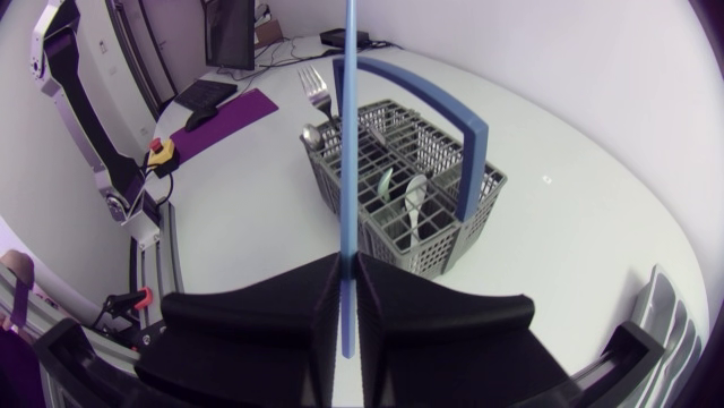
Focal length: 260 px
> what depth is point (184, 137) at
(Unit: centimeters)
66.3 cm
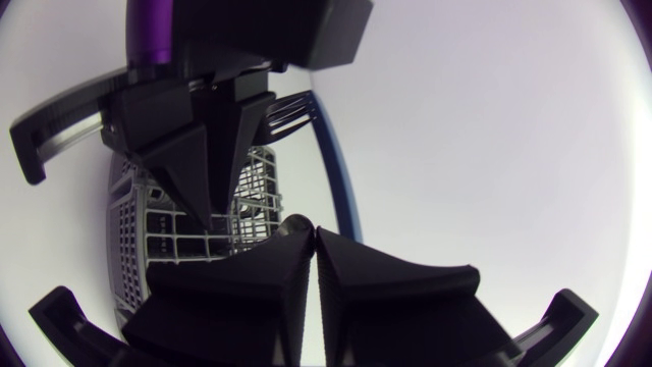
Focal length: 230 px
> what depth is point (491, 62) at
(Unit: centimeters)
54.7 cm
